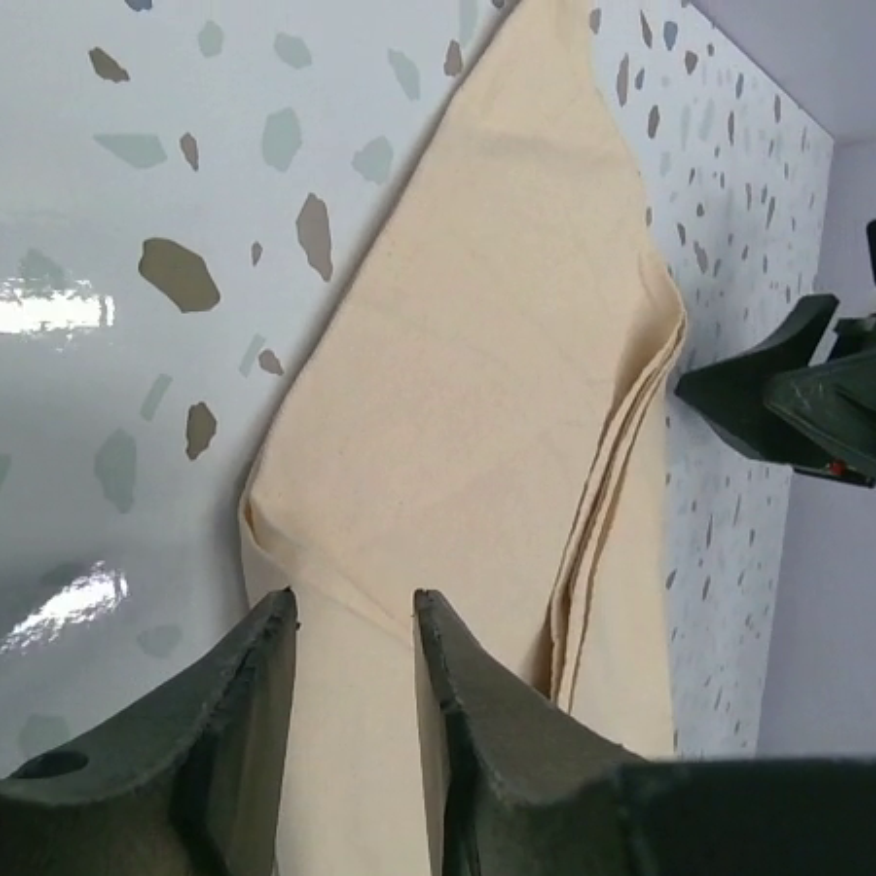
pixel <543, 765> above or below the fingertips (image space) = below
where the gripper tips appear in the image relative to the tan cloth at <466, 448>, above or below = below
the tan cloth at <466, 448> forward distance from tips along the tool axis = 9.3 centimeters
